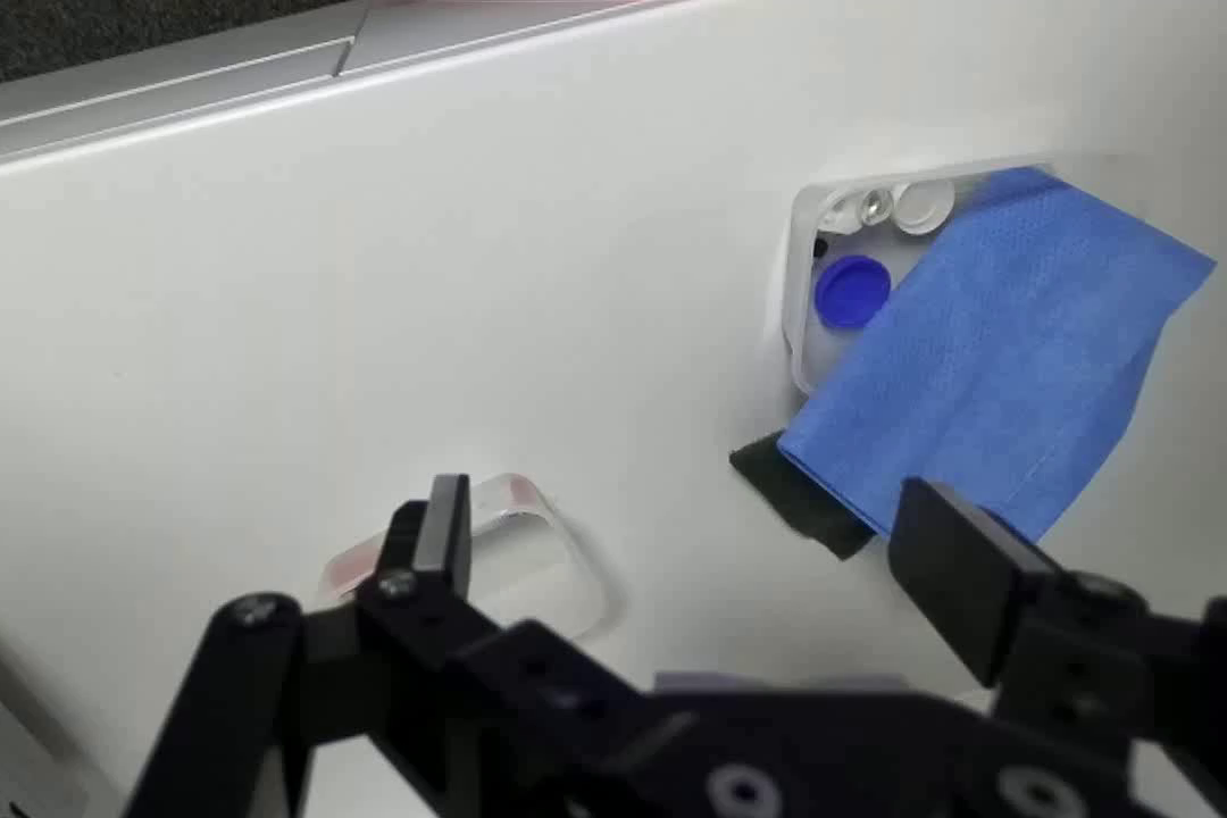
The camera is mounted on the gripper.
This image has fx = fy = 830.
Question: What's the blue paper towel's width? A rough figure will do. Say it as you would aloud.
Answer: One hundred thirty-two millimetres

Question: Could you tell me how far apart the bowl seen at (801, 261) and the blue cap seen at (853, 291) really are? A rough figure will do. Say it as you would aloud.
Answer: Thirty-six millimetres

Question: The length of the blue paper towel is what? A rough figure will do. Say it as you would aloud.
Answer: One hundred ninety-two millimetres

Question: What's the z-distance of the blue paper towel from the camera? A rough figure will do. Say it as you would aloud.
Answer: Four hundred six millimetres

